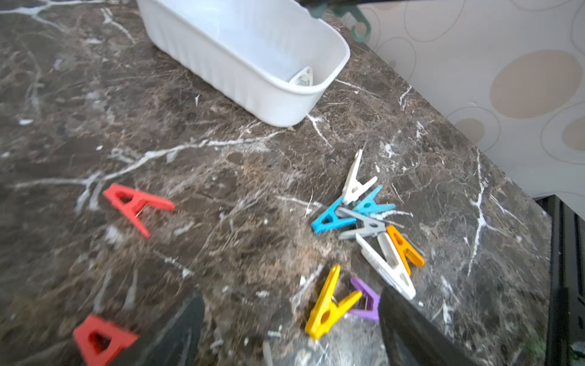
Input: Relative to the hand, does the blue peg at (327, 221) fall on the left or right? Reply in plain English.
Output: To grasp the blue peg at (327, 221), the jaws have to slide right.
Input: In gripper-forward terms, how far away is the grey clothespin at (374, 226) from the tips? Answer in m. Round it. Reply in plain English.
Output: Only counting the approach direction, the grey clothespin at (374, 226) is forward of the fingertip plane by 0.11m.
Input: how much distance between gripper fingers and the yellow clothespin at (326, 313)
Answer in m. Round it. Reply in plain English.
Output: Right now, the yellow clothespin at (326, 313) is 0.09m from the gripper tips.
Input: wrist view, how much up or down to line the jaws with the purple clothespin at (368, 313)? Answer in m. Round it. Reply in plain English.
Output: In the tool frame, the up-or-down offset from the tool line to the purple clothespin at (368, 313) is 0.08m down.
